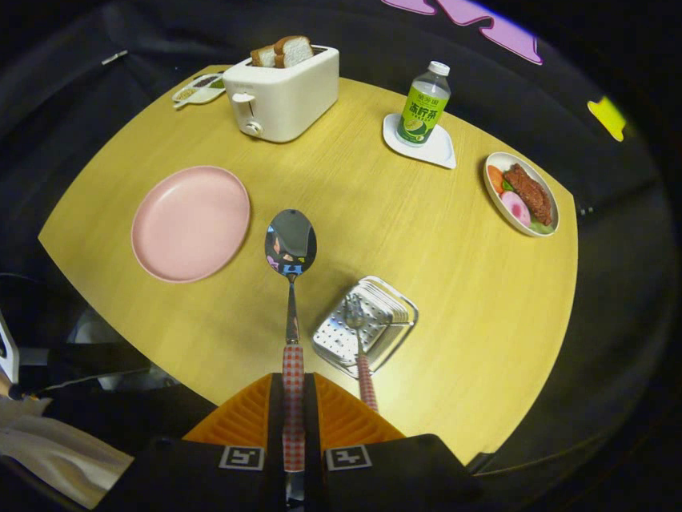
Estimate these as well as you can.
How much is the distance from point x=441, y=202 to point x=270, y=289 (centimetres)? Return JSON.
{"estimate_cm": 30.5}

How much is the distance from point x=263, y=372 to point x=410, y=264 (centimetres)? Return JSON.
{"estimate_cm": 25.6}

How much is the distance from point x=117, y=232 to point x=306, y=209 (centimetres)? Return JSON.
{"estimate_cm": 33.3}

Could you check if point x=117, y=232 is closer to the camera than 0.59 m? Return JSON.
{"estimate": true}

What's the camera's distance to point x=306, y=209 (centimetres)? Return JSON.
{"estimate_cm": 37.5}

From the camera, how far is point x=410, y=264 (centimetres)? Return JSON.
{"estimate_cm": 36.0}

